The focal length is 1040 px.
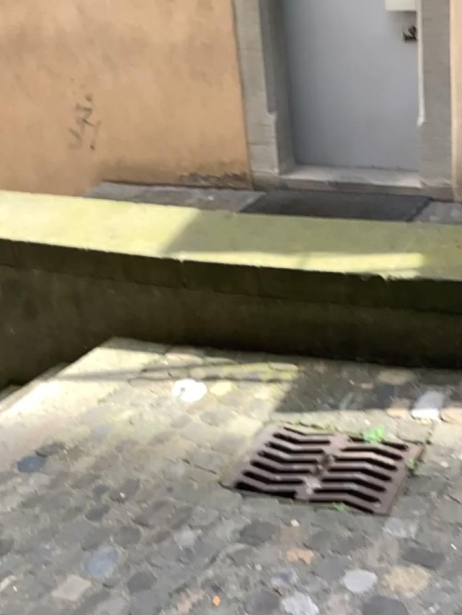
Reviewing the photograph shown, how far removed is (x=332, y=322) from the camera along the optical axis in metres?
3.58

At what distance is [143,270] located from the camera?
3.88m

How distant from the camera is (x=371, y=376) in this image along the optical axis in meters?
3.52

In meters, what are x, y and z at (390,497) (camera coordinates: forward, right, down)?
(2.89, 0.44, 0.53)

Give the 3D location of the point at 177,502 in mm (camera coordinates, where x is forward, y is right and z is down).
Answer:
(2983, -153, 557)

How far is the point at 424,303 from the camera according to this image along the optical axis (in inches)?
135

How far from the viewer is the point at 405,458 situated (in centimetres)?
306

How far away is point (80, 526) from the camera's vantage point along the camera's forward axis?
9.57 ft

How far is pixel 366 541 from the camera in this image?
2716mm

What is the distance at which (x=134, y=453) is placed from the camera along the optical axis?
3256 mm

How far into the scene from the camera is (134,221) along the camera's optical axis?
4.13 m
